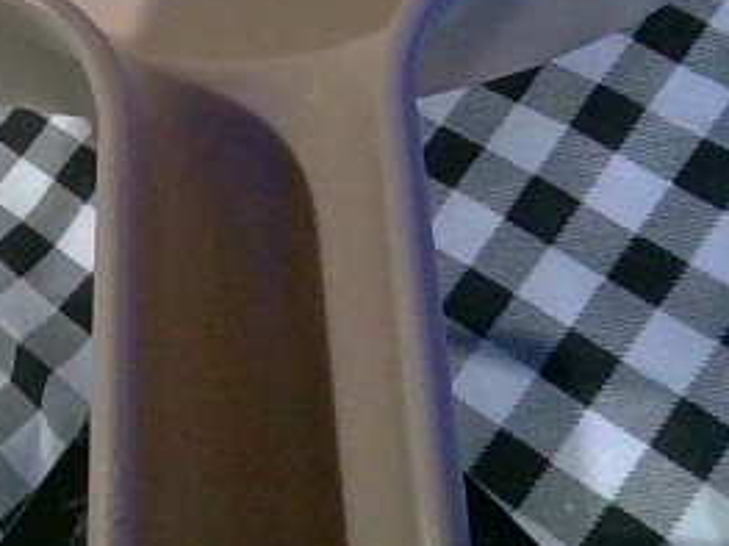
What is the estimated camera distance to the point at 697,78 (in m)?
0.21

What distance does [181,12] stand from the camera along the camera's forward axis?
16.7 cm

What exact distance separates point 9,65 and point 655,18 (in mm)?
142

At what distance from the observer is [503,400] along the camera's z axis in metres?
0.19

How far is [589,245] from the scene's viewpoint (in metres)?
0.20

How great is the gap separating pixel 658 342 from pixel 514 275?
26 millimetres

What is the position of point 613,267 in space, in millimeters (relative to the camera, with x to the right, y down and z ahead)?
(42, -1, 201)

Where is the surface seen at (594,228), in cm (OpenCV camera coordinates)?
(3.9, -0.8, 20.4)

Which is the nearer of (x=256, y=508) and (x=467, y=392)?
(x=256, y=508)

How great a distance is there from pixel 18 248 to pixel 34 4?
0.13 metres

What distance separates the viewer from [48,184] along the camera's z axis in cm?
21.6

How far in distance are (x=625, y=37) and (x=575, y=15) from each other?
0.10 m

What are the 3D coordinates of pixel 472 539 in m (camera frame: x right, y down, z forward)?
(0.008, 0.020, 0.088)

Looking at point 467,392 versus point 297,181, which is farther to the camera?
point 467,392

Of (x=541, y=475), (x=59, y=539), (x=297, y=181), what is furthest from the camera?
(x=541, y=475)

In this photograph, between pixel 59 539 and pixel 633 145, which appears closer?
pixel 59 539

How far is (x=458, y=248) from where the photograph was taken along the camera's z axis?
0.20m

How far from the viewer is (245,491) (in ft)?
0.31

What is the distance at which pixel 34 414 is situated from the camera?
0.20m

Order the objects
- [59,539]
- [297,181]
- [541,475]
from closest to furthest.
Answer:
[59,539], [297,181], [541,475]

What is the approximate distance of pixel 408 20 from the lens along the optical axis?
0.10 metres
